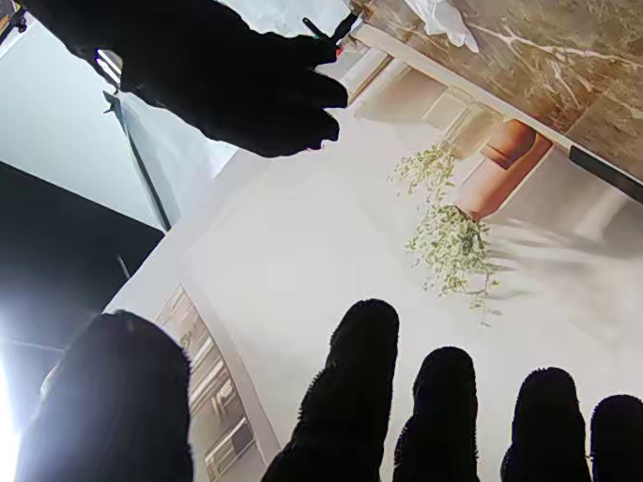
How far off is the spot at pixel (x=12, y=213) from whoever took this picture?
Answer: 3.478 m.
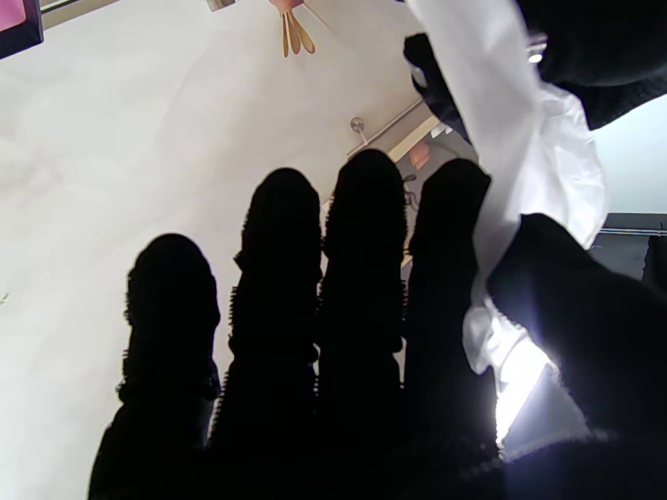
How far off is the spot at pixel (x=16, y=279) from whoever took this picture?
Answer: 0.513 m.
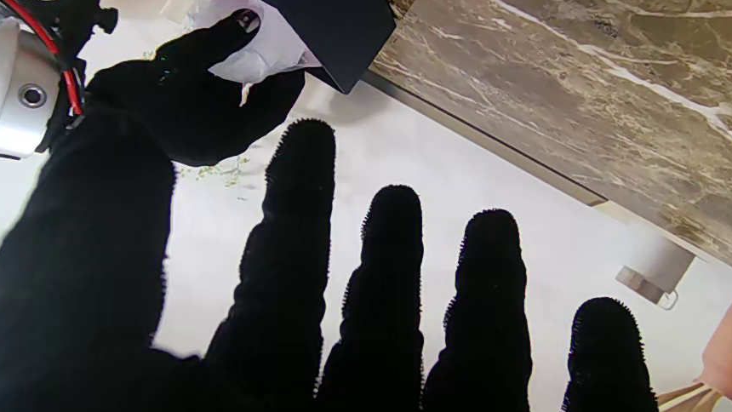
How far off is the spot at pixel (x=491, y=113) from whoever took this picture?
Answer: 0.455 m.
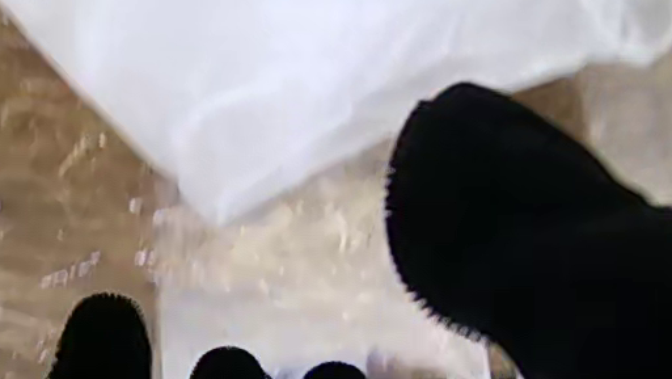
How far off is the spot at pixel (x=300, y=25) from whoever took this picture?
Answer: 0.167 m.
